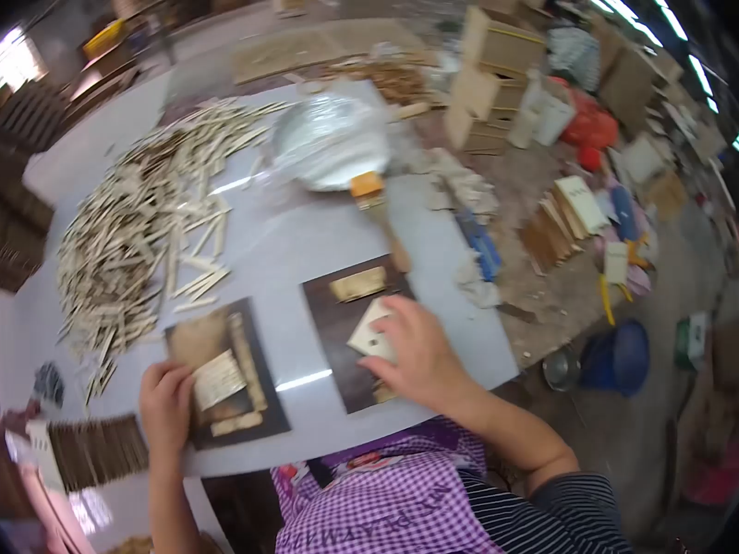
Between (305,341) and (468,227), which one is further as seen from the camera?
(468,227)

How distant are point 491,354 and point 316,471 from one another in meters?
0.323

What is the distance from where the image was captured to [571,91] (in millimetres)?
452

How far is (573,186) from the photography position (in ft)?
1.078

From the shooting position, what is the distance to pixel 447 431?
1.345ft

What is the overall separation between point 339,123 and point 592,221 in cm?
41.7

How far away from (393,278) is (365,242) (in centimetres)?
7.0

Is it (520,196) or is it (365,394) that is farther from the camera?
(520,196)

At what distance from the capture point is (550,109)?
457 millimetres

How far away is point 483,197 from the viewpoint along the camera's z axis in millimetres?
453

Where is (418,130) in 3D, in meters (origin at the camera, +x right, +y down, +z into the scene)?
(0.112, -0.329, 0.569)

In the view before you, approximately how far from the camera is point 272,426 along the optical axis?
0.325 m

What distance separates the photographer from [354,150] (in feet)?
1.331

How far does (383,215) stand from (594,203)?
1.094 feet

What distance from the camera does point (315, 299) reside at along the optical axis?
1.257 feet

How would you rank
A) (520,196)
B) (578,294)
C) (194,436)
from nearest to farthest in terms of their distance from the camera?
(194,436) → (578,294) → (520,196)

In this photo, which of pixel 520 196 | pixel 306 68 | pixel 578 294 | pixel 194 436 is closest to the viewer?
pixel 194 436

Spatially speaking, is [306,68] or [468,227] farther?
[306,68]

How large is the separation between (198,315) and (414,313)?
0.998 ft

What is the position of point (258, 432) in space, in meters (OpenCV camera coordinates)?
(-0.149, 0.210, 0.320)

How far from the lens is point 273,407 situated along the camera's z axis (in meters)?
0.335

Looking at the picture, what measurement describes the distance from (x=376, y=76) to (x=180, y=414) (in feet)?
2.545

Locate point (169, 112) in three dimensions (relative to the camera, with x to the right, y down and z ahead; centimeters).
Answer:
(-53.0, -44.5, 52.1)
